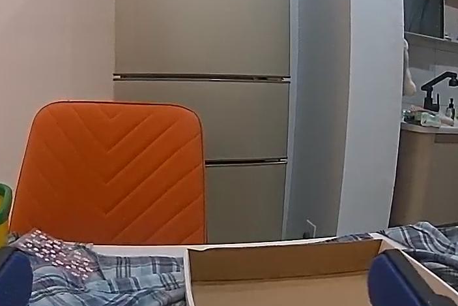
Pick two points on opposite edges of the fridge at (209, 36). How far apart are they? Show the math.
Real size ≈ 50.6 cm
Endpoints: (115, 34), (289, 38)
Apparent size = √((289 - 115)² + (38 - 34)²) = 174 px
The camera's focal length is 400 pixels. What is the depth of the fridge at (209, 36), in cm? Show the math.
Depth = focal length · real size / apparent size = 400 · 50.6 / 174 = 116.3 cm
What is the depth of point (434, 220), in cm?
141.8
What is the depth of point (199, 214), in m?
0.678
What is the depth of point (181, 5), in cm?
108.4
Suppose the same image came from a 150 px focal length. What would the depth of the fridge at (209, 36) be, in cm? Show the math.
Depth = focal length · real size / apparent size = 150 · 50.6 / 174 = 43.6 cm
